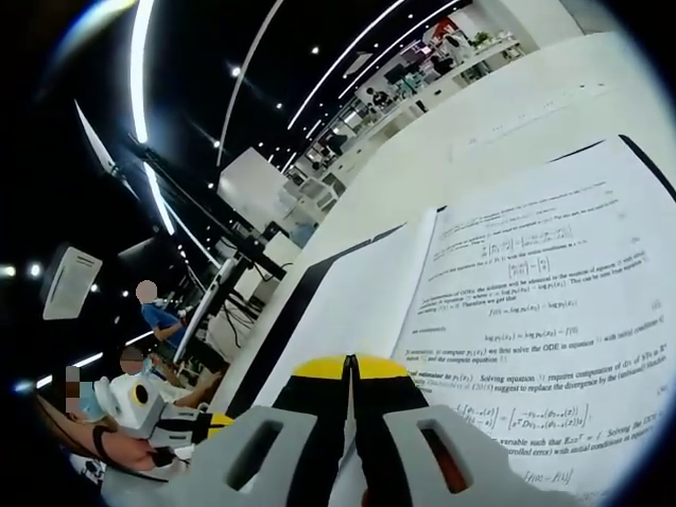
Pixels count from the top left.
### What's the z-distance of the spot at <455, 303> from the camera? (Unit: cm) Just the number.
10.8

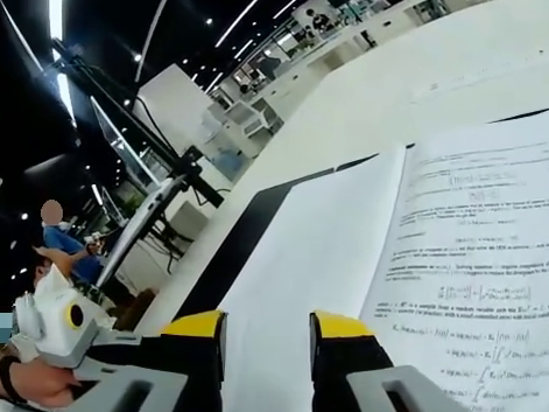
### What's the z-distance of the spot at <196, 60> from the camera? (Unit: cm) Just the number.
459.8

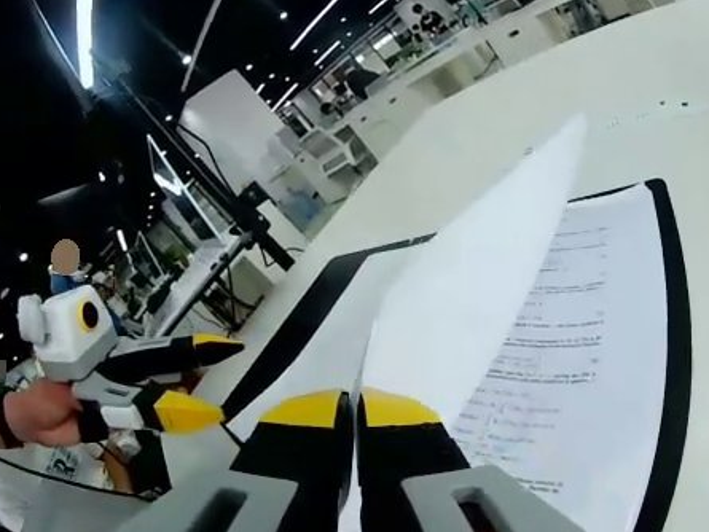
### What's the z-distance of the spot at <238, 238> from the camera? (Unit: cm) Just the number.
57.4

